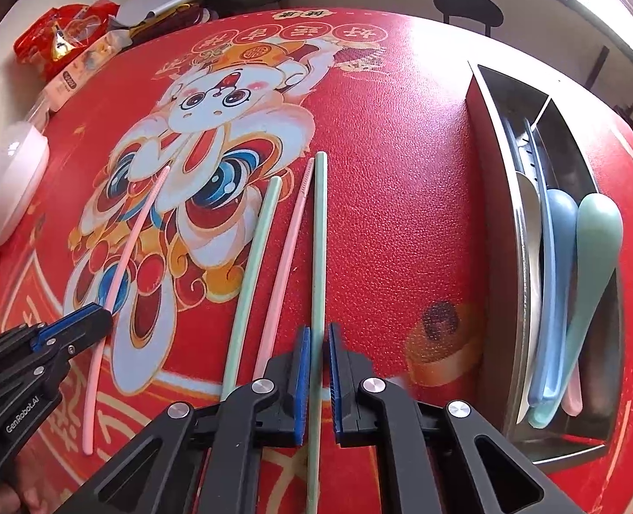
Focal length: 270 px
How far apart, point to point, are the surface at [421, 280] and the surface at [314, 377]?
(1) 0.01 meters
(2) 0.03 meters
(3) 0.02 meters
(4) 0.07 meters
(4) 0.07 meters
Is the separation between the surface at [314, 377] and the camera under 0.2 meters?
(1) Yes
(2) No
(1) Yes
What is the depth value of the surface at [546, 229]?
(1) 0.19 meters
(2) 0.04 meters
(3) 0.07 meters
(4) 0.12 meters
(4) 0.12 meters
